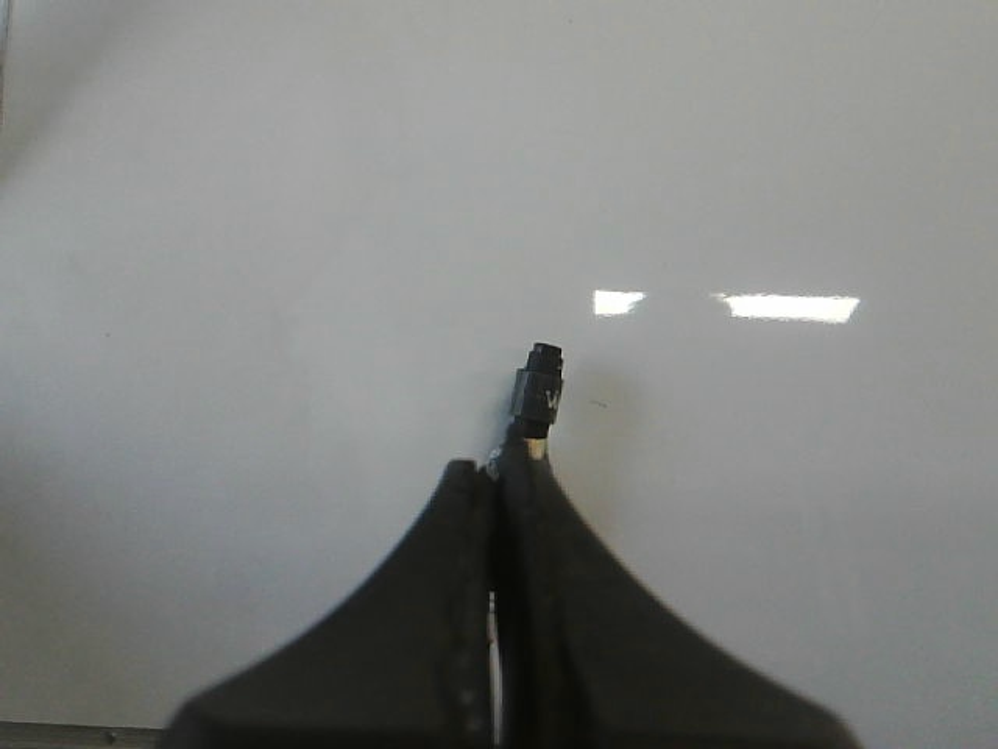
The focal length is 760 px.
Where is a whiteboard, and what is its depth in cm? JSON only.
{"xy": [283, 234], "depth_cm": 36.9}
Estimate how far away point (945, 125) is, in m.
0.355
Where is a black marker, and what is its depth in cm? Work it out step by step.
Location: (538, 398)
Endpoints: (514, 394), (558, 404)
Size in pixels = sqrt((558 - 514)**2 + (404 - 394)**2) = 45 px
Physical size ~ 2.0 cm
Distance from the camera = focal length * physical size / size in pixels = 760 * 2.0 / 45 = 33.8 cm
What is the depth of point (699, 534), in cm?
35.1
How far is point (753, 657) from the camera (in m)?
0.347
